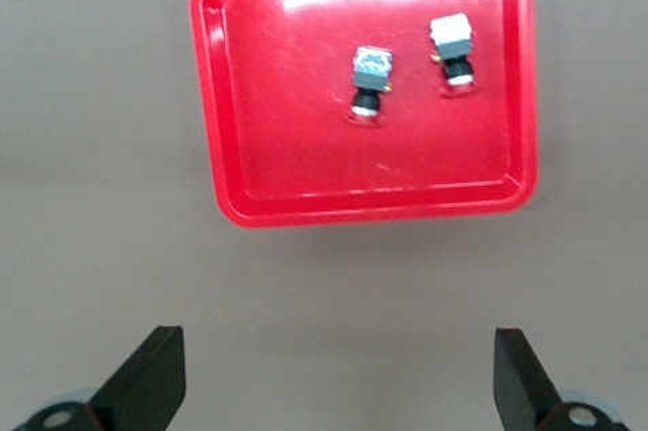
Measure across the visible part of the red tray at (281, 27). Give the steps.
True span ~ 33.2 cm
Opposite edges: (203, 99), (533, 75)
Span in pixels = sqrt((533 - 203)**2 + (99 - 75)**2) = 331 px
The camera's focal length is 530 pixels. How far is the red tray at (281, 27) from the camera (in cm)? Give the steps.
Distance from the camera = focal length * true span / span in pixels = 530 * 33.2 / 331 = 53.2 cm
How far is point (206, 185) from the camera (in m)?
0.58
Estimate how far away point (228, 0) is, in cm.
54.0
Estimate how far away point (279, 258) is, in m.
0.59
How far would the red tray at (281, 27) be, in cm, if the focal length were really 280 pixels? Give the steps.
Distance from the camera = focal length * true span / span in pixels = 280 * 33.2 / 331 = 28.1 cm
